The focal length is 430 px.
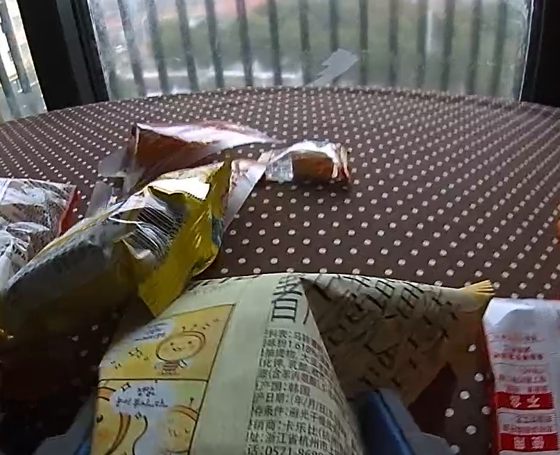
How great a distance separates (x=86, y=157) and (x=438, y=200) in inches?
11.81

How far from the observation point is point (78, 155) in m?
0.374

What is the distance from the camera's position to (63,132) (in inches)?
17.00

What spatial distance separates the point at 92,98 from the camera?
0.626 m

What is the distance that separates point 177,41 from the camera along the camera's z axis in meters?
0.622

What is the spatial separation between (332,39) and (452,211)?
448 mm

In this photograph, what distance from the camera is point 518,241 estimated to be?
24.1cm

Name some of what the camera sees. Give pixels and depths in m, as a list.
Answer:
- pale yellow comic-strip chip bag [246,435]: 0.071 m
- white-and-red sachet [538,401]: 0.137 m
- small wrapped snack [309,165]: 0.296 m

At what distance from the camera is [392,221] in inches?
10.18

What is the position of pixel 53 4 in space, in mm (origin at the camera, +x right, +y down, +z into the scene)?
(-307, -332, 494)

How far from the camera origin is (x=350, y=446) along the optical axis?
0.080 meters

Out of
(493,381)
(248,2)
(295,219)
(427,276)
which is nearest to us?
(493,381)

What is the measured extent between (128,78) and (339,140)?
452mm

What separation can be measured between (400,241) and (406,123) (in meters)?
0.189

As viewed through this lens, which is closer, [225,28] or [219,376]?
[219,376]

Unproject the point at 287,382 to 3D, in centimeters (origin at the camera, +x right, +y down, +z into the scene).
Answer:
(0.2, 3.0, 8.0)

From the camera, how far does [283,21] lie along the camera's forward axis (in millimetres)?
603

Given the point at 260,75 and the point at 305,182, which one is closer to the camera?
the point at 305,182
